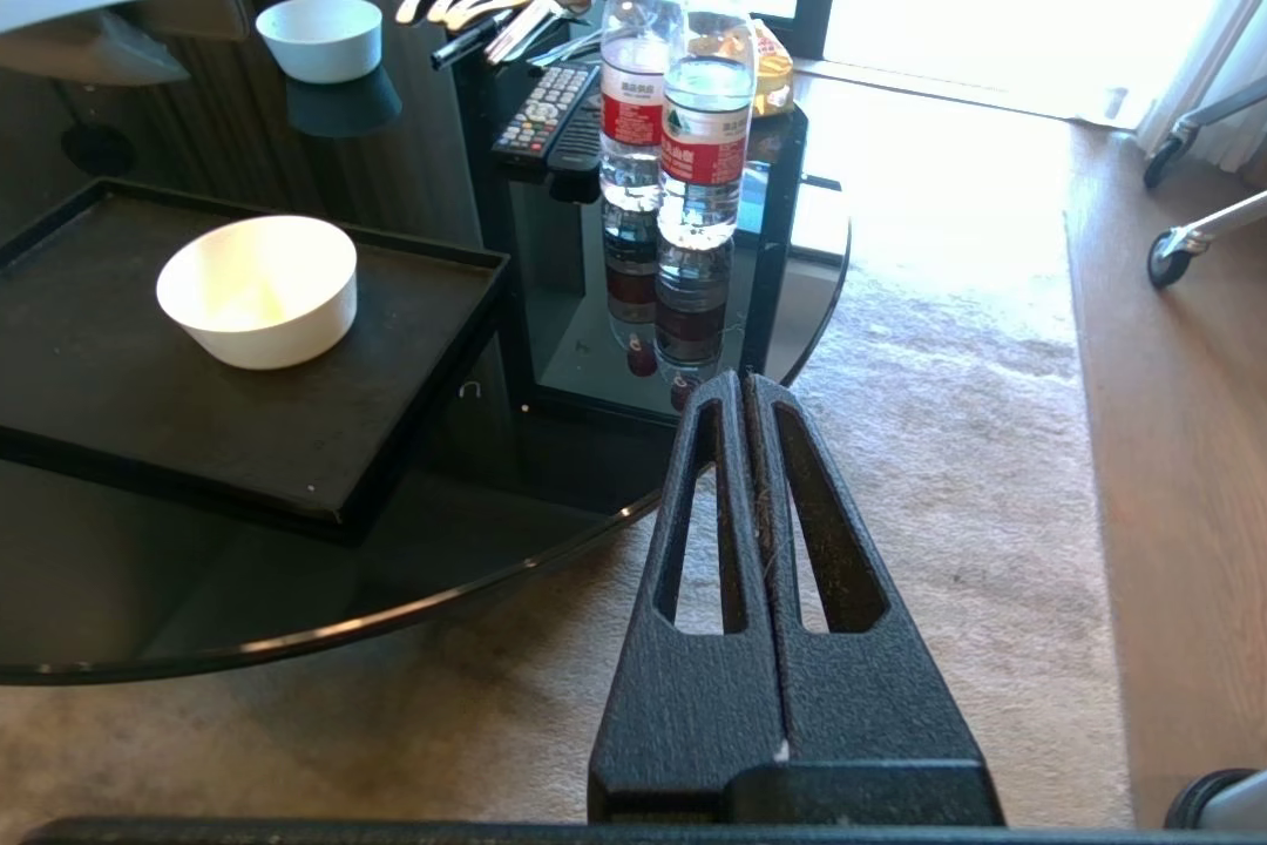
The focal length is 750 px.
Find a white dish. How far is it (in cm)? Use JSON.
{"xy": [255, 289], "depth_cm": 52.5}
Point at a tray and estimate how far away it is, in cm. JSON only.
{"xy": [78, 391], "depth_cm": 46.4}
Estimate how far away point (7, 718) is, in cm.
75.1
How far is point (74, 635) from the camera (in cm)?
36.5
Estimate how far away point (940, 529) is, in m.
0.963
